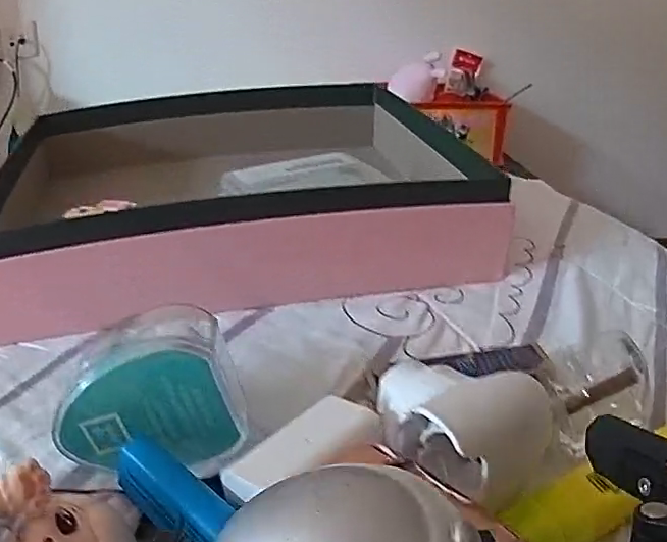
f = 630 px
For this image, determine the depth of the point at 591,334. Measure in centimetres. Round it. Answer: Roughly 29 cm.
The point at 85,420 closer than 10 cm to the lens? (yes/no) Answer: No.
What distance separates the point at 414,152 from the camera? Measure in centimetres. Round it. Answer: Roughly 44 cm.
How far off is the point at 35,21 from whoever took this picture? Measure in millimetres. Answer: Roughly 1236 mm.
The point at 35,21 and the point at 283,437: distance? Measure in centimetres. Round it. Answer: Roughly 139 cm.
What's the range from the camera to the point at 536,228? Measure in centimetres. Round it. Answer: Roughly 40 cm.
